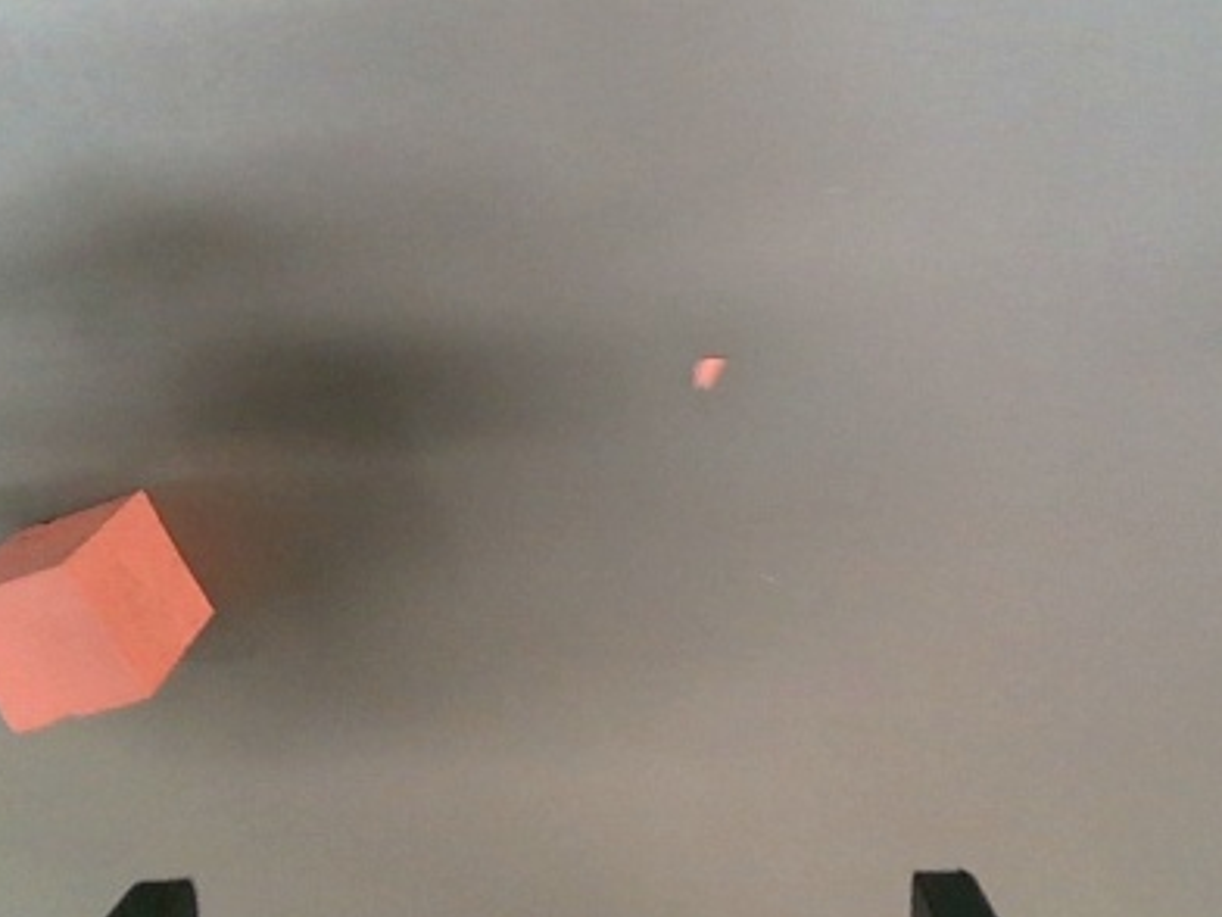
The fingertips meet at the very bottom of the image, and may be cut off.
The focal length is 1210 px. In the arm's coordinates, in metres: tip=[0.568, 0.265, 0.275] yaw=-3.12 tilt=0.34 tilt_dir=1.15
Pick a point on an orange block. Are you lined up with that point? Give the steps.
Orange block: pixel (76, 606)
Where the gripper would land: (715, 296)
Error right in the image: about -0.212 m
Error up in the image: about -0.093 m
Image right, in the arm's axes = (cos(yaw), sin(yaw)) = (cos(-3.12), sin(-3.12)) = (-1.000, -0.022)
Image up, in the arm's axes = (-sin(yaw), cos(yaw)) = (0.022, -1.000)
Move = error right * image right + error up * image up = -0.212 * (-1.000, -0.022) + (-0.093) * (0.022, -1.000) = (0.210, 0.098) m
New position = tip + move = (0.568, 0.265) + (0.210, 0.098) = (0.778, 0.363) m
Distance to move = sqrt(0.210^2 + 0.098^2) = 0.232 m
Lined up (within 0.02 m)? 0.232 >= 0.02, so no
